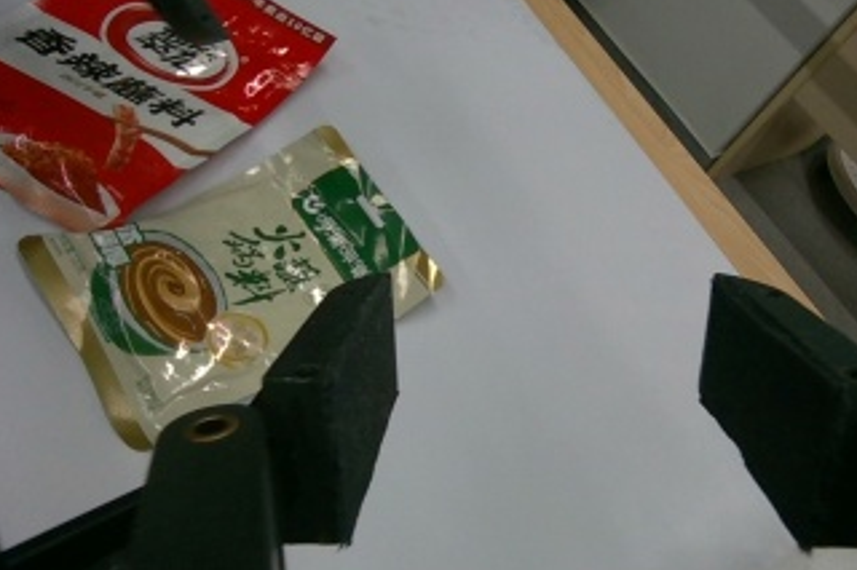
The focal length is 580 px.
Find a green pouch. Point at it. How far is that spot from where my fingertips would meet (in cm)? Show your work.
Where the fingertips would meet: at (545, 311), depth ≈ 11.2 cm
Green pouch: at (215, 290), depth ≈ 29.5 cm
Ahead = object depth - fingertip depth = 29.5 - 11.2 = 18.3 cm
Right of the fingertips ≈ -15.3 cm
Down from the fingertips ≈ 0.0 cm
Total distance = sqrt(ahead^2 + right^2 + down^2) = sqrt(18.3^2 + (-15.3)^2 + 0.0^2) = 23.9 cm
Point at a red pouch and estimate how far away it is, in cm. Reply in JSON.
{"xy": [95, 78], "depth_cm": 34.2}
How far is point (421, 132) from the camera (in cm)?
43.3
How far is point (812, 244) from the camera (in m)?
1.666
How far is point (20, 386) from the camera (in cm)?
25.3
